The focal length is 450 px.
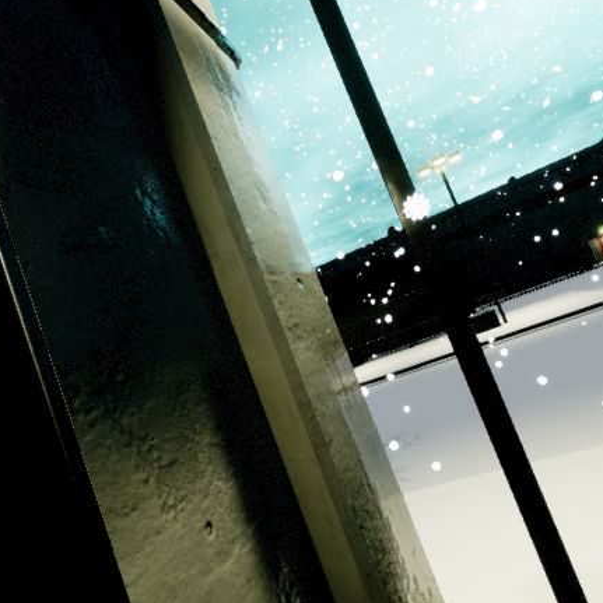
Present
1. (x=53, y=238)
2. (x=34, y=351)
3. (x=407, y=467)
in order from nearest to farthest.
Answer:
(x=34, y=351), (x=53, y=238), (x=407, y=467)

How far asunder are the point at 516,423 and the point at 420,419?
356 cm

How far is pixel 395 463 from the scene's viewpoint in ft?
32.1

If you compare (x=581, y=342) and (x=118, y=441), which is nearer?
(x=118, y=441)

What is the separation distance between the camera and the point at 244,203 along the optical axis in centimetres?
222

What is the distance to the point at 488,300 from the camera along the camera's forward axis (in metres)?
47.3

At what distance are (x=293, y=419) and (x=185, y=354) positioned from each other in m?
0.62

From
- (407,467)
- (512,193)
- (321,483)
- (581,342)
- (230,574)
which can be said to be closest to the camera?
(230,574)

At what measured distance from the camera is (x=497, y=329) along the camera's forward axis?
77.6 ft

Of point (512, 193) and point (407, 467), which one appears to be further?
point (512, 193)

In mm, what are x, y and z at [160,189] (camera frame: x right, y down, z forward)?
(-622, -490, 1965)

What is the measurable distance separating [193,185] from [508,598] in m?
4.57

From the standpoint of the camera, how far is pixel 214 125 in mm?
2271

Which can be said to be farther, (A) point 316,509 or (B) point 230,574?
(A) point 316,509

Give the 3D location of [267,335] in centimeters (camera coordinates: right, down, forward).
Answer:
(-15, 15, 204)

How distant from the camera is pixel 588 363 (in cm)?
1190

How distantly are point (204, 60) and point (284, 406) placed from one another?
195 centimetres

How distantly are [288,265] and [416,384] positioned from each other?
1700 cm

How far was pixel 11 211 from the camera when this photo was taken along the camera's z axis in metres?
1.21

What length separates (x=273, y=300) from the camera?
2091 millimetres

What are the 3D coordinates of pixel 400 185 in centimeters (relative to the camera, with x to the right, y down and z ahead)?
(71, -84, 324)

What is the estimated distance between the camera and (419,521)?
6222 millimetres

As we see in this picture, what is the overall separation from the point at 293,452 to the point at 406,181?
212 cm
